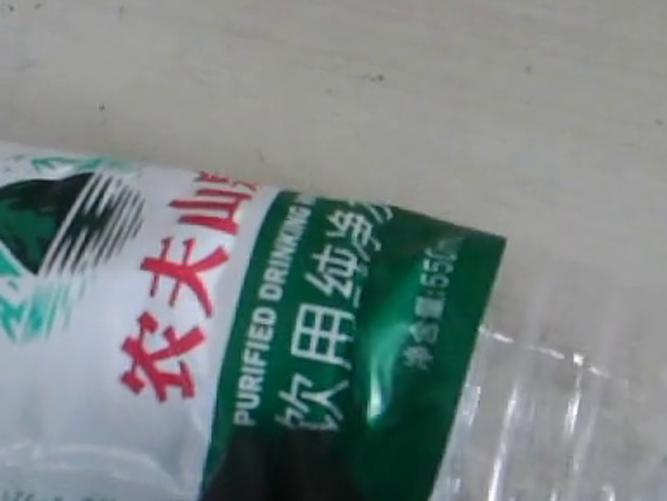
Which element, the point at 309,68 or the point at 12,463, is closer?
the point at 12,463

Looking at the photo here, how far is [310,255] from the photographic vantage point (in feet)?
0.36

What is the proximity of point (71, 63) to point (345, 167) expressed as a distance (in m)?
0.06

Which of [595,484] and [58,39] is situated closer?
[595,484]

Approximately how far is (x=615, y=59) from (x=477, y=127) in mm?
26

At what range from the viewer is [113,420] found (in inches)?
4.34

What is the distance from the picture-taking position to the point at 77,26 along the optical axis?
0.17m

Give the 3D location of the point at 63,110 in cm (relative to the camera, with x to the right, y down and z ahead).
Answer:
(-5.4, -2.8, 17.0)

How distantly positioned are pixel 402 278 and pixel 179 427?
3.5 centimetres

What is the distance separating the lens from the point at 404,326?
0.11 metres

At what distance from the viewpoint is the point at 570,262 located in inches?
5.96

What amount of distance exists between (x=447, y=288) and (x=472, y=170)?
53 mm

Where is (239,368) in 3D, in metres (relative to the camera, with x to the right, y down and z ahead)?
(-0.012, 0.015, 0.108)

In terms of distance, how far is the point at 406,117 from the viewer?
15.9cm

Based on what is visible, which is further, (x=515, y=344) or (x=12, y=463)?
(x=515, y=344)

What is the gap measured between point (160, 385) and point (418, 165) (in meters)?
0.07

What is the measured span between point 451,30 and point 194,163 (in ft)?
0.18

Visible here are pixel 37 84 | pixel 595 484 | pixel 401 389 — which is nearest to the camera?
pixel 401 389

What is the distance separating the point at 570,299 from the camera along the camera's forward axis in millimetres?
150

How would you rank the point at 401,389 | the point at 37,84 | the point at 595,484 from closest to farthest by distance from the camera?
the point at 401,389
the point at 595,484
the point at 37,84

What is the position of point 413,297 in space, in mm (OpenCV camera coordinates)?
(10, 6, 107)

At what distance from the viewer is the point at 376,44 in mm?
162

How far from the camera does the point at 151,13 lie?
0.556 ft
